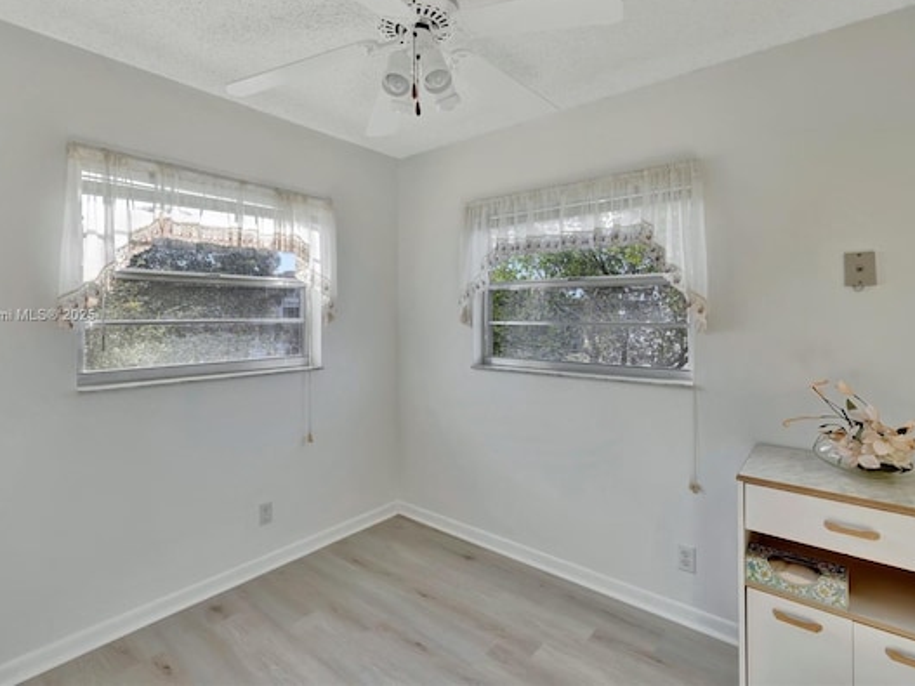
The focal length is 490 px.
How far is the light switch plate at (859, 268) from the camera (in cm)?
184.9
